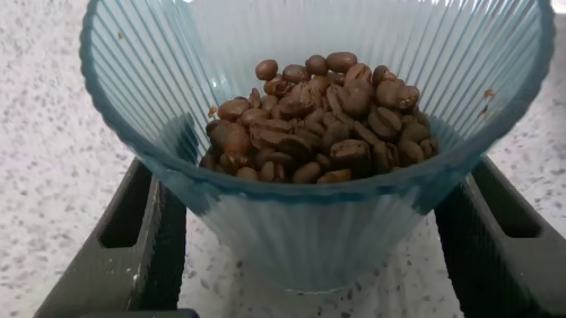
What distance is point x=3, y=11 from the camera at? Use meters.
approx. 0.284 meters
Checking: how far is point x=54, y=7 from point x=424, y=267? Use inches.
approx. 12.5 inches
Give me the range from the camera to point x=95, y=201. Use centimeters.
approx. 18.8 centimeters
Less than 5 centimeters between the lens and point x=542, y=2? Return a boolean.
false
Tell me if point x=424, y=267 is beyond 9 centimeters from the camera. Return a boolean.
true
